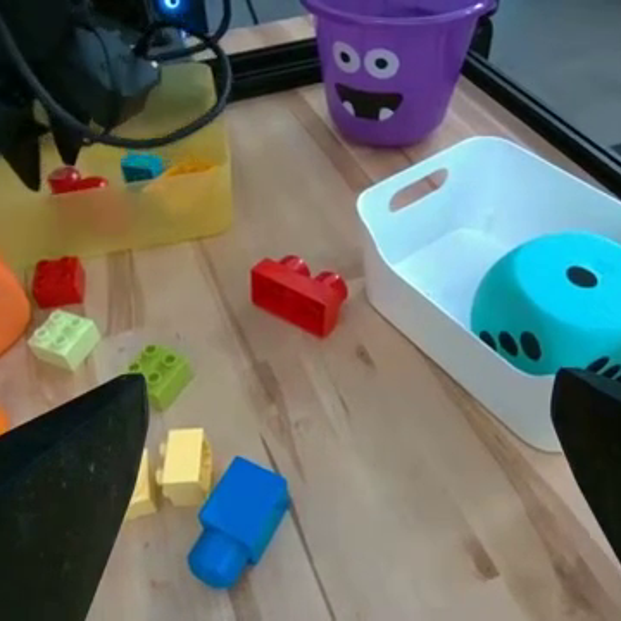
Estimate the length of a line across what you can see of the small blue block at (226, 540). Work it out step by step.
True size ≈ 5.9 cm
Opposite edges: (205, 581), (264, 470)
Apparent size = √((264 - 205)² + (581 - 470)²) = 126 px
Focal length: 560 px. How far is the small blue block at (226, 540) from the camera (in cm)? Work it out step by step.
Distance = focal length × true size / apparent size = 560 × 5.9 / 126 = 26.2 cm
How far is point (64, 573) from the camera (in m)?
0.077
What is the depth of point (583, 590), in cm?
28.0
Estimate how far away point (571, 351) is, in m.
0.286
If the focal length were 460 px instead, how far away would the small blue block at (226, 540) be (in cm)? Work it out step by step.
Distance = focal length × true size / apparent size = 460 × 5.9 / 126 = 21.5 cm
